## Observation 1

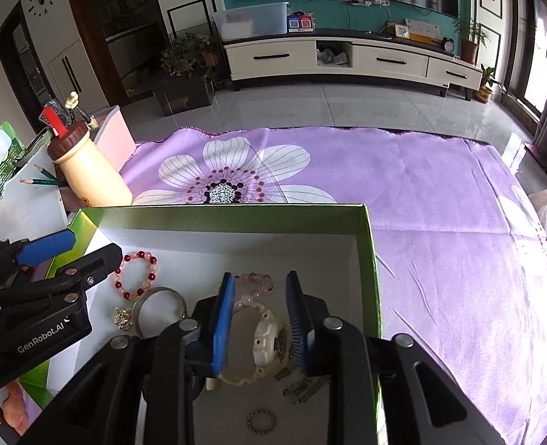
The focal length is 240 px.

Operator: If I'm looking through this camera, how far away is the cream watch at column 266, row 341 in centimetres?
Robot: 13.8
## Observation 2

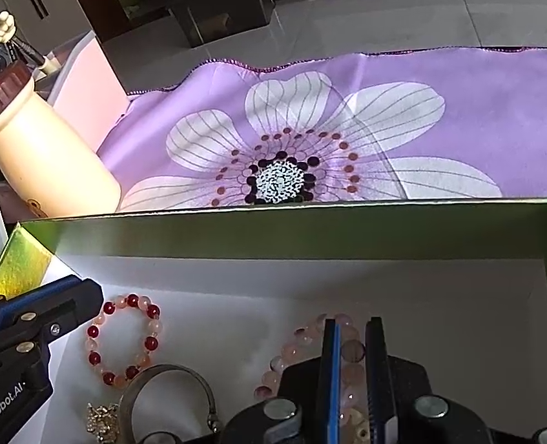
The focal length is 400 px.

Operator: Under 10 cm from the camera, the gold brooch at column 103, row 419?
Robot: no
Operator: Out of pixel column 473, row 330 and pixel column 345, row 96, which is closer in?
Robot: pixel column 473, row 330
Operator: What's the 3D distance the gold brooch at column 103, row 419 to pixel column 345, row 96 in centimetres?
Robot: 26.8
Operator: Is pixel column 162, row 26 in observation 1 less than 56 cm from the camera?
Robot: no
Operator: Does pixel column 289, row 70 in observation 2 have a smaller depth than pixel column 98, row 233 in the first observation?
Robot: no
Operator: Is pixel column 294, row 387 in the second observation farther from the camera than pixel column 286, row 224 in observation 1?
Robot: no
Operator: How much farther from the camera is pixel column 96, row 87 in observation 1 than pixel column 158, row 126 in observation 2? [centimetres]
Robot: 128.0
